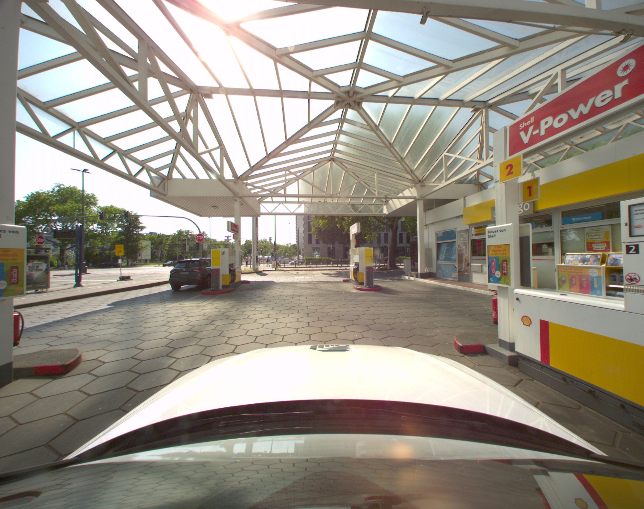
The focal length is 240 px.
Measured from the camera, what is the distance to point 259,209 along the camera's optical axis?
19.4 m

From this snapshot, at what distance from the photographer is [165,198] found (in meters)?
13.9

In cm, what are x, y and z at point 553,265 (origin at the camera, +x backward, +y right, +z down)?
(-287, 271, 15)

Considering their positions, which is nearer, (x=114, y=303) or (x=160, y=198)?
(x=114, y=303)

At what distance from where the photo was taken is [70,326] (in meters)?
5.33

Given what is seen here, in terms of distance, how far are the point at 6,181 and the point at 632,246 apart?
6475 millimetres

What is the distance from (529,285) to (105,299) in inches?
508

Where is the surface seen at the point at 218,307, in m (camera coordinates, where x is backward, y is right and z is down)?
(-7.22, -3.25, 1.61)

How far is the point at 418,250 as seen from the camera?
15.0m

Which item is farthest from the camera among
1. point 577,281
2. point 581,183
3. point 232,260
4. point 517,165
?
point 232,260

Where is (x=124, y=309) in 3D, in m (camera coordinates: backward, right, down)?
(-7.10, -5.95, 1.64)

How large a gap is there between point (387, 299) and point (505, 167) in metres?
5.37

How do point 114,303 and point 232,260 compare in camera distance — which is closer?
point 114,303

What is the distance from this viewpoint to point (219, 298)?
8.58 m

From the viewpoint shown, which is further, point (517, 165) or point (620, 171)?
point (620, 171)

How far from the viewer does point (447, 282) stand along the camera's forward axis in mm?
12272

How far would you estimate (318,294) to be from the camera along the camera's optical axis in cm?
932

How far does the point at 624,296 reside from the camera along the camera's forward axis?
2.07 meters

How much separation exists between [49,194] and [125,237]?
15615 mm

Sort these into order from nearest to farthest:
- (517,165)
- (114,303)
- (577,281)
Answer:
(577,281)
(517,165)
(114,303)

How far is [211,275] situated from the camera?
12291mm

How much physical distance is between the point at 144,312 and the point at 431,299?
862 cm

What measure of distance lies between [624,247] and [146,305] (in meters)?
10.1
